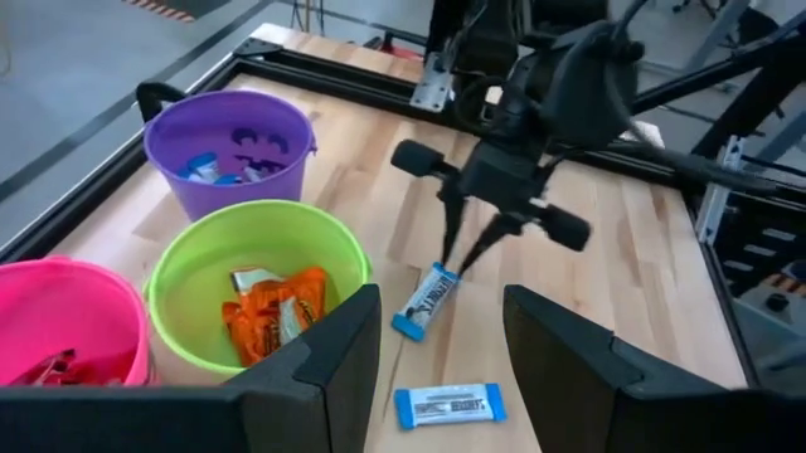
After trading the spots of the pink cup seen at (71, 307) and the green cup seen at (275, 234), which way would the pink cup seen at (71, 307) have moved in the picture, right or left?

right

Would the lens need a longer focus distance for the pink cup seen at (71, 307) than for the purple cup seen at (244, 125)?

no

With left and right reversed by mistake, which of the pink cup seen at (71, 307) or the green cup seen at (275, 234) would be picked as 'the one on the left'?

the green cup

